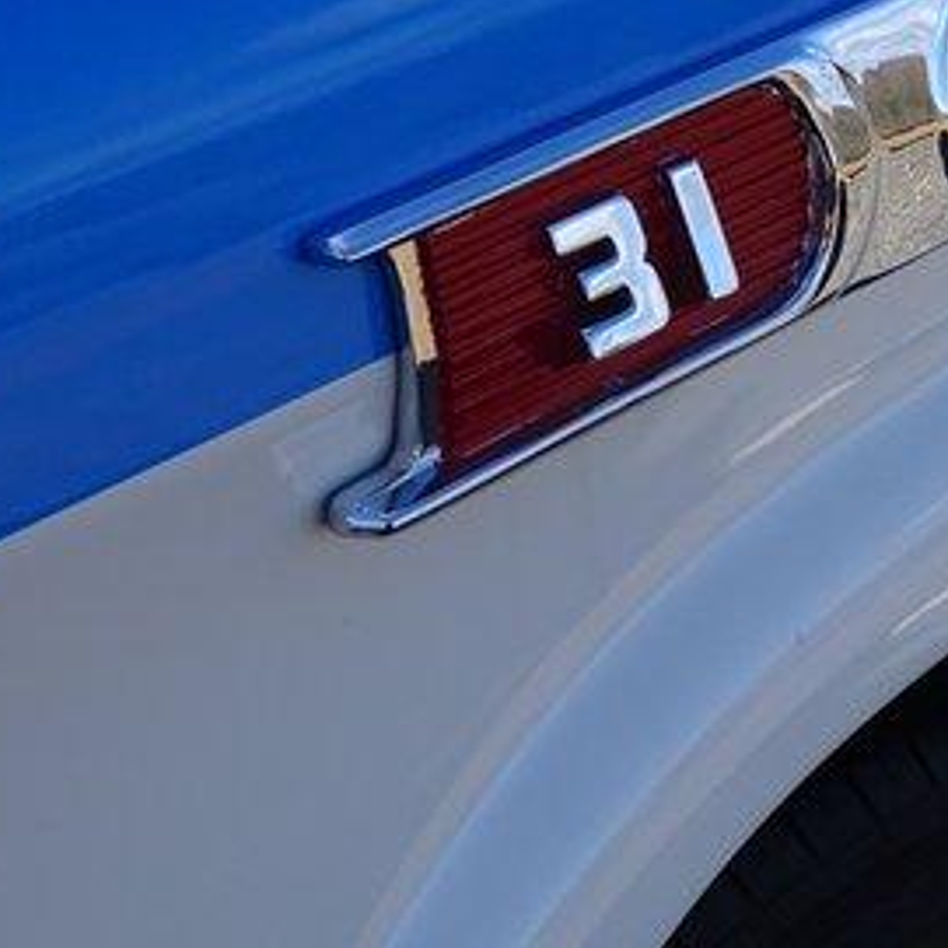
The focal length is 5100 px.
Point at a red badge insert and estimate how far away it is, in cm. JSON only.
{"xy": [557, 299], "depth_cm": 181.6}
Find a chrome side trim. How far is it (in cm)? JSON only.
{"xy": [914, 64], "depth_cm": 192.1}
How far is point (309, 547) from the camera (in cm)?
177.6
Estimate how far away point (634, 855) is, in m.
1.896
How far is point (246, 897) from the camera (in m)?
1.793
